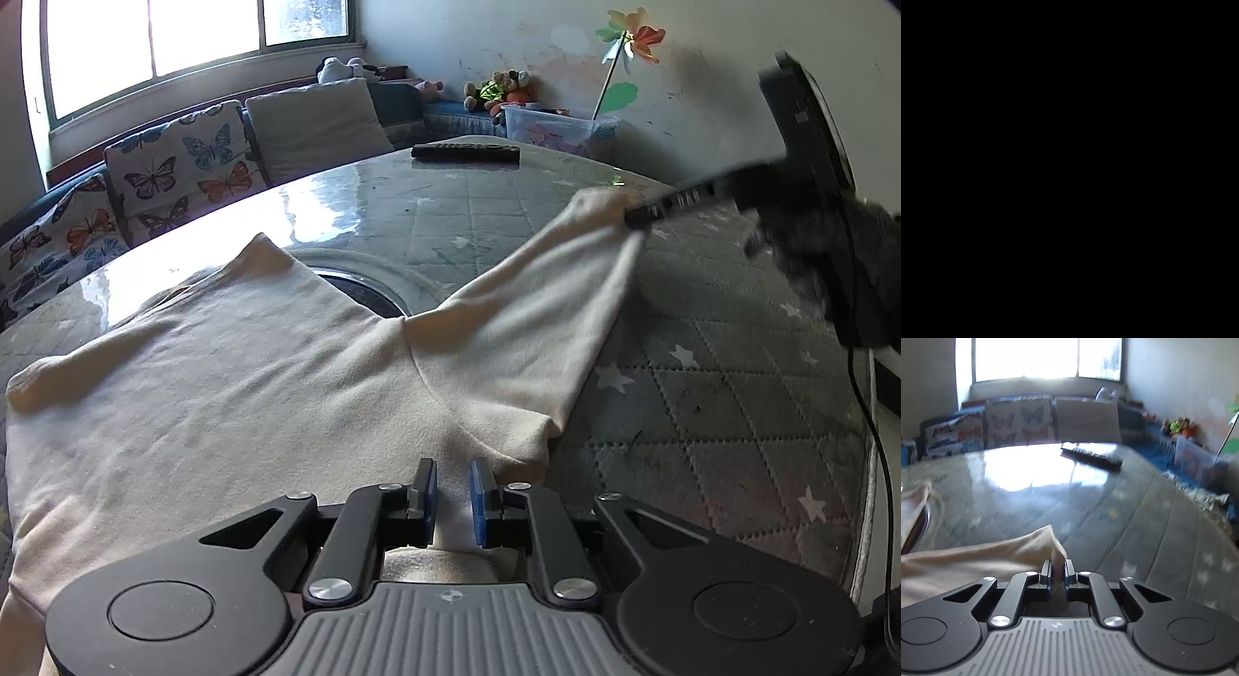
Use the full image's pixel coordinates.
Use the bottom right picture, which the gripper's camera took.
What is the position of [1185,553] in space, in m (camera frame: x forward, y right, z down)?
(0.222, 0.157, 0.060)

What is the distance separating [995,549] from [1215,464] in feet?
4.335

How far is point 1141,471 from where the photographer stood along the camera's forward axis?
43.1 cm

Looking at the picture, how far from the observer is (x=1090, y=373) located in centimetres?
225.0

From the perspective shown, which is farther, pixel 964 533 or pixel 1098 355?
pixel 1098 355

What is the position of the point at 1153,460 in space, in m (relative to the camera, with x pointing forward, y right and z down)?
(1.423, 0.665, -0.378)

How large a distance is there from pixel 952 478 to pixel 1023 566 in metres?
0.311

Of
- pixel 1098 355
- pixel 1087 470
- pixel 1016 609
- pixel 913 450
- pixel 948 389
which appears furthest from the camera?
pixel 1098 355

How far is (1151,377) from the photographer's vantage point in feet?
5.708

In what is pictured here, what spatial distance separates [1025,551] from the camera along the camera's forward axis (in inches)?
6.70

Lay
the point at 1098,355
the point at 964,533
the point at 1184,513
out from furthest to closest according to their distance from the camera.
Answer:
the point at 1098,355 > the point at 1184,513 > the point at 964,533

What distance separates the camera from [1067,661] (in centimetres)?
3.9

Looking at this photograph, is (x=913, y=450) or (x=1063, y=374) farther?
(x=1063, y=374)

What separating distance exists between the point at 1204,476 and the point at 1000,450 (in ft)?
4.023

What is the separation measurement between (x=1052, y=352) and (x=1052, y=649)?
2915mm

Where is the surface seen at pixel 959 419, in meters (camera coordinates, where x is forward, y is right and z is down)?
(1.430, -0.983, -0.817)

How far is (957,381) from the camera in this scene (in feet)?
4.665

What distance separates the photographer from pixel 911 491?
0.998 ft

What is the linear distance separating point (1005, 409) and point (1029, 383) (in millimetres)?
937

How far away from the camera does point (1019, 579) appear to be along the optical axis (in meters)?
0.083

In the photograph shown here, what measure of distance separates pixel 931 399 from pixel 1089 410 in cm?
163.0

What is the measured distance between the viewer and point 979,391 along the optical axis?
6.448 feet

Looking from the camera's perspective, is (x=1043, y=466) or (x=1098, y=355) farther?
(x=1098, y=355)
